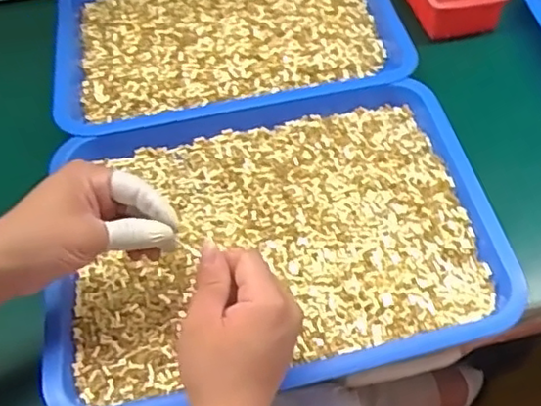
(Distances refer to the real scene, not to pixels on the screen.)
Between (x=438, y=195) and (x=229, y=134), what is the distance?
8.59 inches

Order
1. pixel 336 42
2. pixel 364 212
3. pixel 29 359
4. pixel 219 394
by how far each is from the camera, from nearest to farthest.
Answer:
pixel 219 394 → pixel 29 359 → pixel 364 212 → pixel 336 42

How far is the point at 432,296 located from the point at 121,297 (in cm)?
26.0

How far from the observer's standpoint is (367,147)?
2.087 feet

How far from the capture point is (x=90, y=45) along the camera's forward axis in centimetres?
75.2

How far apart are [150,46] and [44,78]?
268 mm

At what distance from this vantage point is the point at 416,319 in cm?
52.9

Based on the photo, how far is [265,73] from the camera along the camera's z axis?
69.8cm

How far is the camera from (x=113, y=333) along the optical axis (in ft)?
1.764

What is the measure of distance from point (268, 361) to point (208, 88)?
351mm

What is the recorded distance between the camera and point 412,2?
29.64 inches

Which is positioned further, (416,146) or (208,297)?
(416,146)

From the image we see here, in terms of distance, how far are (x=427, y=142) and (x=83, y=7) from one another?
448 millimetres

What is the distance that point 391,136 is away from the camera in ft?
2.101

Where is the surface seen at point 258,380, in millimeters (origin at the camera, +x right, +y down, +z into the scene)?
(-7, 114, 426)

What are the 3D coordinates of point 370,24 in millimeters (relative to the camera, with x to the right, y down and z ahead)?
(119, -212, 749)

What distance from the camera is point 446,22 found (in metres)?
0.731

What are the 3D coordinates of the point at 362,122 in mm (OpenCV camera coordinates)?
(95, -83, 656)

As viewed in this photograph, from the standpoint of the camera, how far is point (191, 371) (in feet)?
1.431

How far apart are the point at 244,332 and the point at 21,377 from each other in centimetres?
20.1

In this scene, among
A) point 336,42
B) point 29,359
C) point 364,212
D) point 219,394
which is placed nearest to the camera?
point 219,394

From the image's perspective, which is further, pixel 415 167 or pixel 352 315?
pixel 415 167

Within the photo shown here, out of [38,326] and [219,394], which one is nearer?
[219,394]
